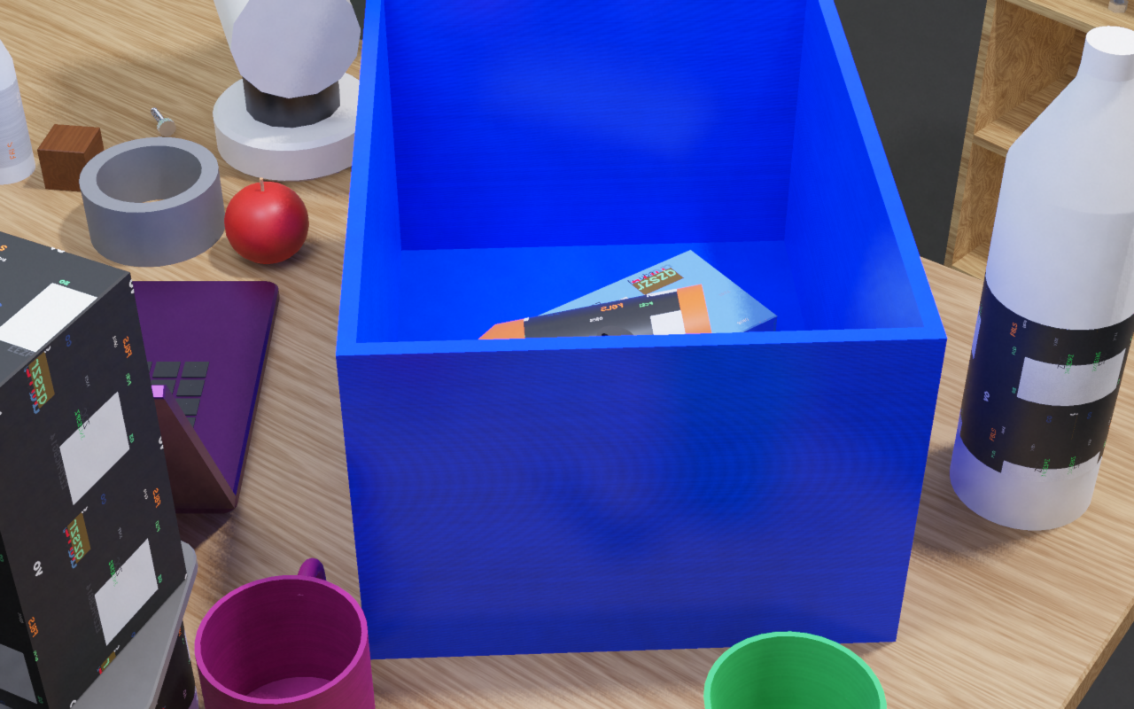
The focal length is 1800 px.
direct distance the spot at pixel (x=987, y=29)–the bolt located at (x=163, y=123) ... 45in
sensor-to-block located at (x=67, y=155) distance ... 54in
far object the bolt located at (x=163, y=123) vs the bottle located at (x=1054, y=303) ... the bolt
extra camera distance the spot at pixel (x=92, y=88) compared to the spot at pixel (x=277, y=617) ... 21in
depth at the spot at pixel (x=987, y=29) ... 86in
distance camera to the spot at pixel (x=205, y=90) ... 59in
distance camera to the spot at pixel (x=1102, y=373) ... 40in
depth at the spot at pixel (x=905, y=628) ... 41in
